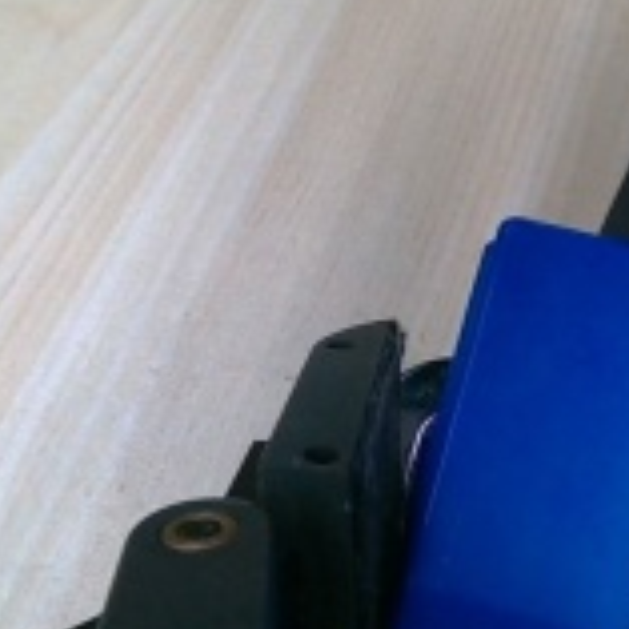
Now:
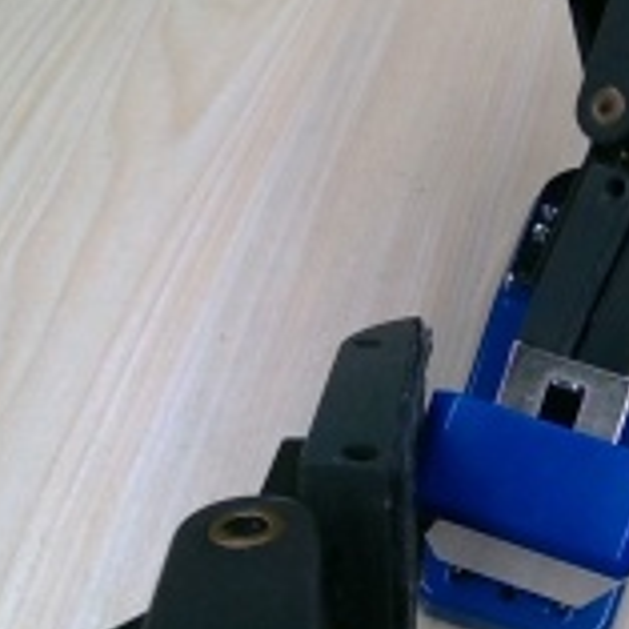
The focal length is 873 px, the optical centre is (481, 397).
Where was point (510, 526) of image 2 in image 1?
moved
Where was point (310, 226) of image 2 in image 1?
[109, 480]
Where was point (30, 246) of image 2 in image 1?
out of view
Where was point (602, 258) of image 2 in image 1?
moved
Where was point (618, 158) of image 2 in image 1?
moved
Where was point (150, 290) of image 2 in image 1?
out of view
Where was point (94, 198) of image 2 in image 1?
out of view
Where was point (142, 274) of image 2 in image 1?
out of view
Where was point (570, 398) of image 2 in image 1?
moved
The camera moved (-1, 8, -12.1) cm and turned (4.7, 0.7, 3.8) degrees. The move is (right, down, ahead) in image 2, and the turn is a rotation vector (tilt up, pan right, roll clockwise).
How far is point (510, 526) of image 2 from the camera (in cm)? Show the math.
Match in image 1: it moved, so can't triangulate
Depth ≈ 8.4 cm
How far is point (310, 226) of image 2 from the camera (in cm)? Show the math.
Match in image 1: (109, 480)
Lens distortion: small
Corrected for the turn = (109, 480) rotated by (-4.7, -0.7, -3.8) degrees = (100, 579)
Parallax in y = 579 - 226 = 353 px
Pixels from centre = 579 - 397 = 182 px
Depth = (focal length · move down - pixels from centre · move ahead) / parallax = (873 · 8 - 182 · (-12.1)) / 353 = (6984 - (-2202.2)) / 353 = 9186.2 / 353 = 26.0 cm
